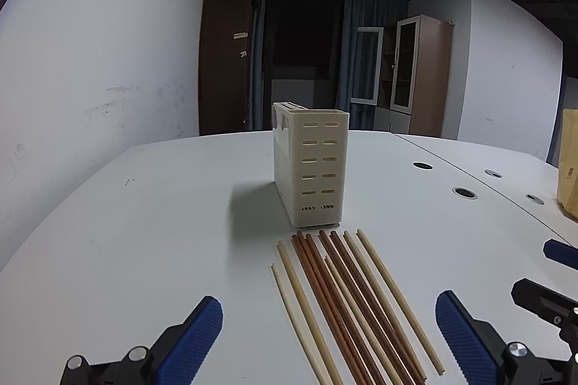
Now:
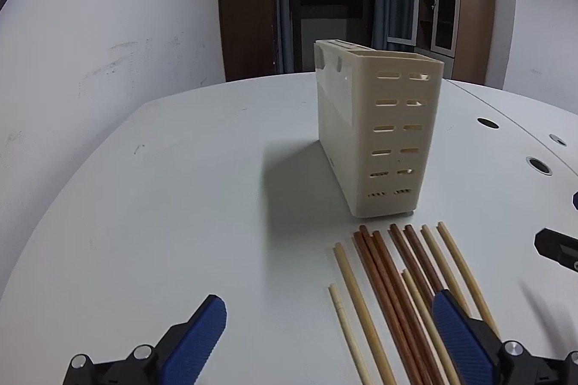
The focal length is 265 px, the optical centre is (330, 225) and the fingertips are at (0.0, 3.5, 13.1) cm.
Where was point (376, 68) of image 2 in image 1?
[302, 120]
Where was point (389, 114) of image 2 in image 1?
[312, 150]
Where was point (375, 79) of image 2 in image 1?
[302, 127]
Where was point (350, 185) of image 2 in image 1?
[290, 204]
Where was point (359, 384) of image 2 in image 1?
[295, 336]
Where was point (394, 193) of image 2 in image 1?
[321, 207]
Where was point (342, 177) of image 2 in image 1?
[287, 202]
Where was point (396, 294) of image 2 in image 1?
[321, 273]
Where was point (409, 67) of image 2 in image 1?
[325, 119]
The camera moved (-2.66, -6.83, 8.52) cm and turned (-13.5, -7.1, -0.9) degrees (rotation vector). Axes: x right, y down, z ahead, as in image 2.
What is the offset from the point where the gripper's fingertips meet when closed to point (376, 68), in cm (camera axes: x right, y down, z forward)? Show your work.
Match in image 1: (302, 120)
Lens distortion: too large to triangulate
Depth ~ 15.8 cm
Right of the camera ~ 3.2 cm
Down from the camera ~ -11.0 cm
From the fingertips = (right, down, depth) - fingertips = (3.2, -11.0, 15.8) - (0.0, 3.5, 13.1) = (3.2, -14.5, 2.7) cm
Between the fingers? no
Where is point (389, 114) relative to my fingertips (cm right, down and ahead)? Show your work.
Match in image 1: (312, 150)
Lens distortion: too large to triangulate
Depth ~ 18.0 cm
Right of the camera ~ 4.3 cm
Down from the camera ~ -8.2 cm
From the fingertips = (right, down, depth) - fingertips = (4.3, -8.2, 18.0) - (0.0, 3.5, 13.1) = (4.3, -11.7, 4.9) cm
Between the fingers? no
